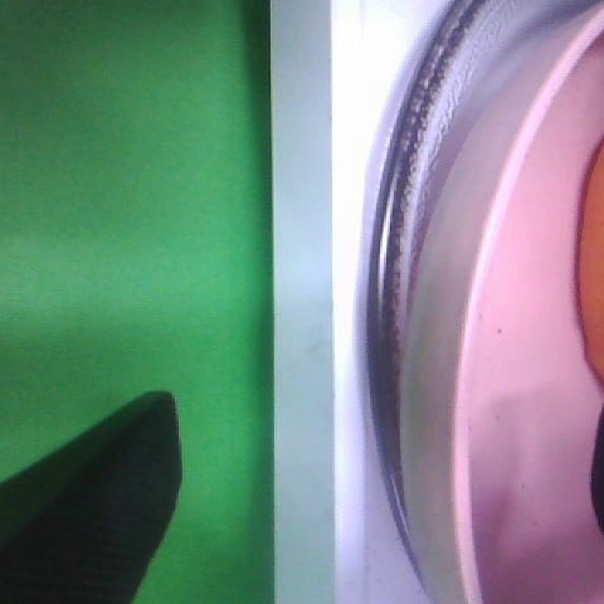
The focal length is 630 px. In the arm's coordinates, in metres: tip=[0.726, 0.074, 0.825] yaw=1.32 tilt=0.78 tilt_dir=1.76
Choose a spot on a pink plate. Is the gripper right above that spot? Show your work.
Pink plate: pixel (503, 397)
Spot straight below the gripper: (395, 442)
Offset right in the picture ≈ 0.044 m
Offset up in the picture ≈ 0.000 m
Picture right, in the arm's axes = (cos(yaw), sin(yaw)) = (cos(1.32), sin(1.32)) = (0.248, 0.969)
Picture up, in the arm's axes = (-sin(yaw), cos(yaw)) = (-0.969, 0.248)
Move = offset right * picture right + offset up * picture up = 0.044 * (0.248, 0.969) + 0.000 * (-0.969, 0.248) = (0.011, 0.043) m
New position = tip + move = (0.726, 0.074) + (0.011, 0.043) = (0.737, 0.117) m
Length of the move = sqrt(0.011^2 + 0.043^2) = 0.044 m
Lined up (within 0.02 m)? 0.044 >= 0.02, so no
